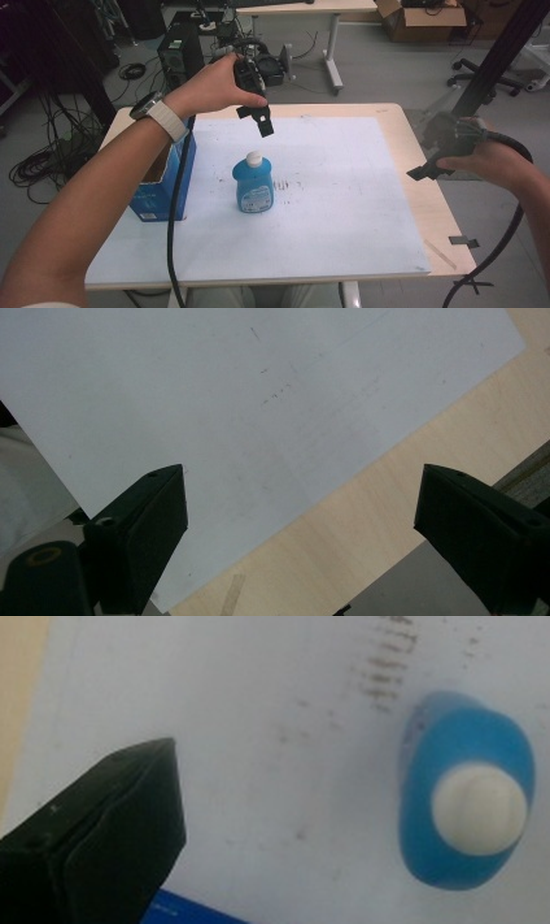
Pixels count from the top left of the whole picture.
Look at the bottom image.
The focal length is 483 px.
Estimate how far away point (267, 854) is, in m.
0.38
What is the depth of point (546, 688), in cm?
34.0
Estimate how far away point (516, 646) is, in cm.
33.9
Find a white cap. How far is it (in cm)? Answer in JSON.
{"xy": [475, 807], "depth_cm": 16.6}
